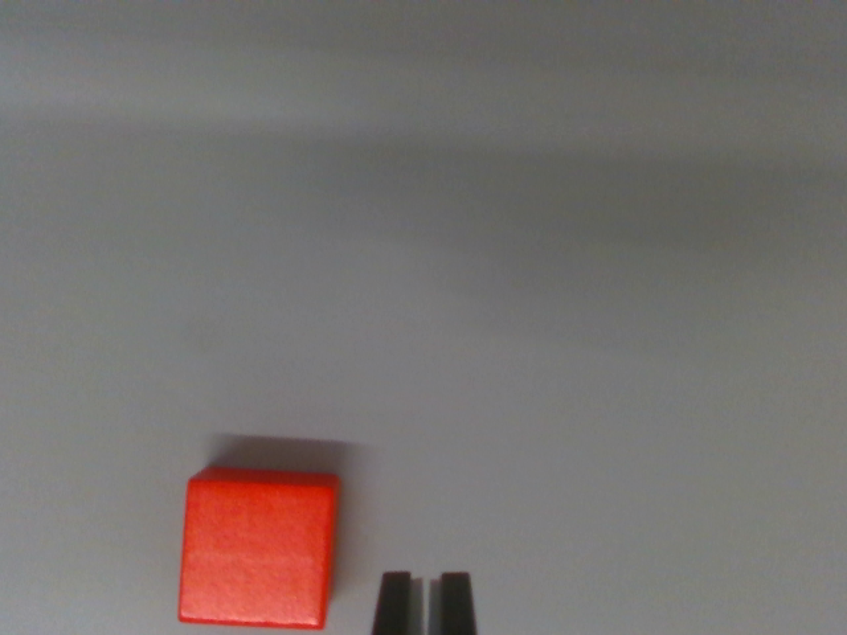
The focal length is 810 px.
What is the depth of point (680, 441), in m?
0.27
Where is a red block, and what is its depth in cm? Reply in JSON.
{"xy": [260, 525], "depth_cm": 24.3}
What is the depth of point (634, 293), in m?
0.27
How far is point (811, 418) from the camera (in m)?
0.27
